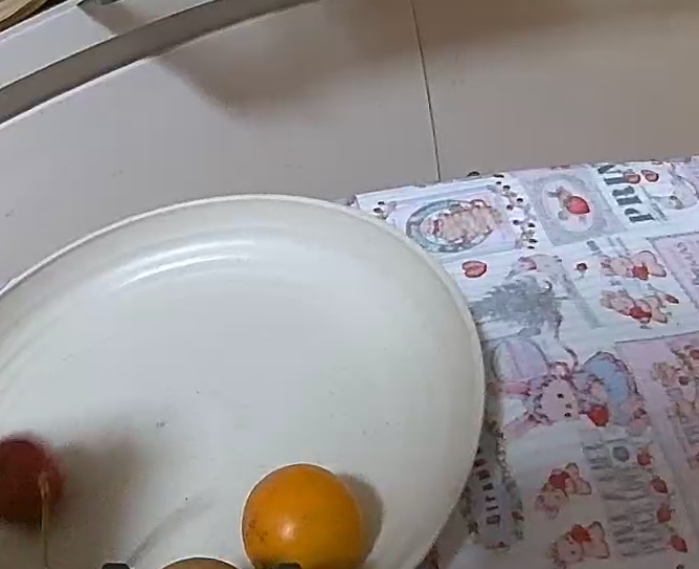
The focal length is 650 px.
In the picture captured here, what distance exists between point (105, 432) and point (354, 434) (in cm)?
8.2

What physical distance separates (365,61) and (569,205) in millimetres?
178

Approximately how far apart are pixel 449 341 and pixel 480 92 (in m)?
0.300

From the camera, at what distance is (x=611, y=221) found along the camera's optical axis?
0.799ft

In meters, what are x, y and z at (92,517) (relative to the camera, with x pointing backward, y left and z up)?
(-0.167, 0.074, -0.067)

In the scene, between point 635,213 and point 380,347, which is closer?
point 380,347

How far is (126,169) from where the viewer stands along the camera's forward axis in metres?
0.341

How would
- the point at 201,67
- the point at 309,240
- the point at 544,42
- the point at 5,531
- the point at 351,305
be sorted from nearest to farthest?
1. the point at 5,531
2. the point at 351,305
3. the point at 309,240
4. the point at 201,67
5. the point at 544,42

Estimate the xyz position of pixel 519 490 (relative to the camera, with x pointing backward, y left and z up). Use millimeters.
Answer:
(-158, -46, -51)

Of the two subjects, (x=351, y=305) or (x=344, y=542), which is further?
(x=351, y=305)

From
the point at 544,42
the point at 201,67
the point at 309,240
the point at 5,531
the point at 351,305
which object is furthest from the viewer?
the point at 544,42

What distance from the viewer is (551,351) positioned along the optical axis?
0.194 meters

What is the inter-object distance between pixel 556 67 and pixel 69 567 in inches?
17.72

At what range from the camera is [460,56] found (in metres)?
0.408

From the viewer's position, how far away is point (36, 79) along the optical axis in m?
0.296

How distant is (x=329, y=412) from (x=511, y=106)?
33.6 cm

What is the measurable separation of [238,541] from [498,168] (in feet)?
1.240

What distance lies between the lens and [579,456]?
162 millimetres

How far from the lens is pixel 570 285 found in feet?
0.715

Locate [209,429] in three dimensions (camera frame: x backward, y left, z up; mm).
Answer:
(-187, 42, -43)

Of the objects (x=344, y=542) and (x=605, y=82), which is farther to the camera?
(x=605, y=82)

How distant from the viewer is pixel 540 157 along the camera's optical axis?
484 mm

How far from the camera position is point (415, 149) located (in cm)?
42.7
